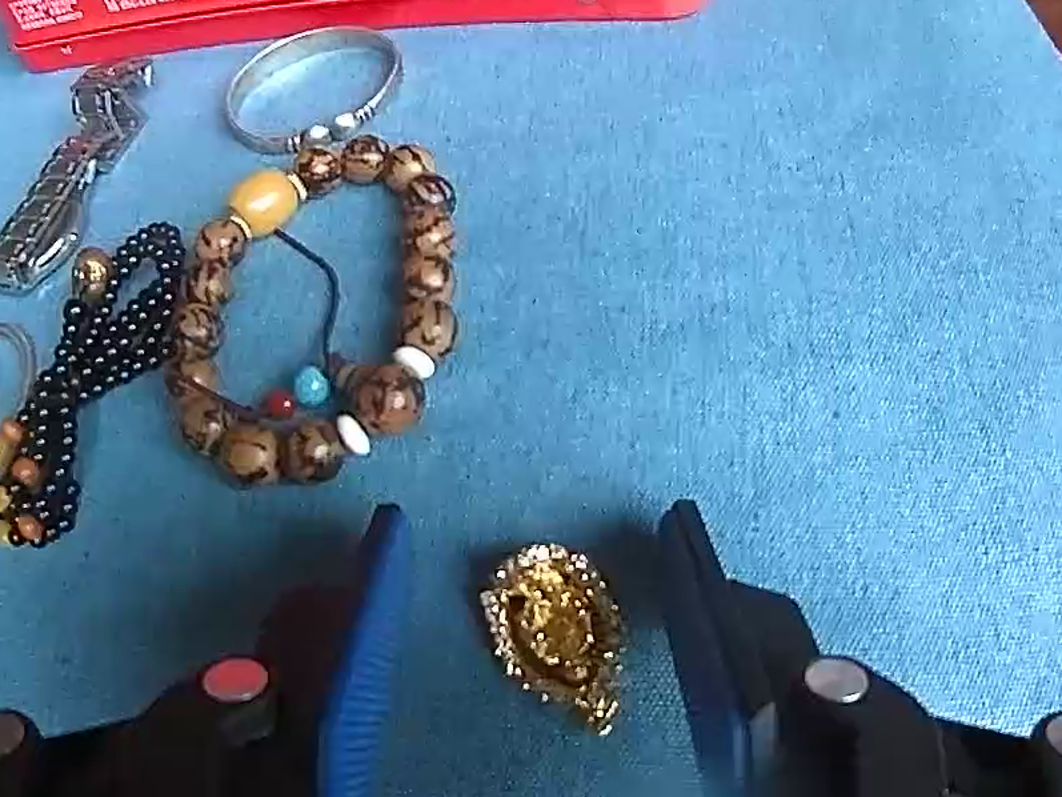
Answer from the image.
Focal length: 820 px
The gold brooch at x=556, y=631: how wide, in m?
0.024
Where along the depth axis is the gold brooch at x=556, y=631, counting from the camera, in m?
0.118
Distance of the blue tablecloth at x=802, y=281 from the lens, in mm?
155
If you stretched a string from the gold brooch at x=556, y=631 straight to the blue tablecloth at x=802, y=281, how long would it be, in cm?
8.2
